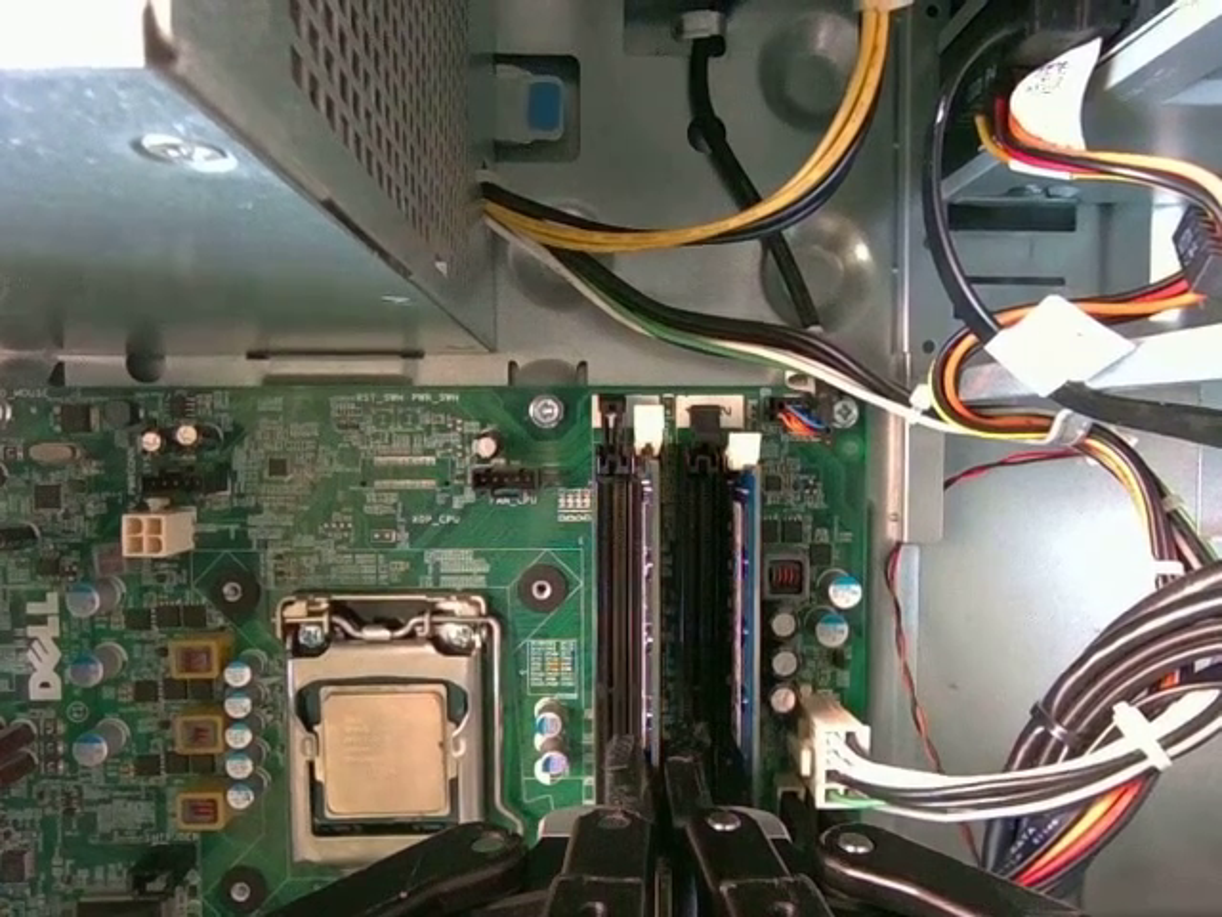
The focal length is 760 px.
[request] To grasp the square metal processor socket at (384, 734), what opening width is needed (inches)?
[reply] 1.2
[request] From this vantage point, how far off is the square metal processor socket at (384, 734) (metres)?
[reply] 0.181
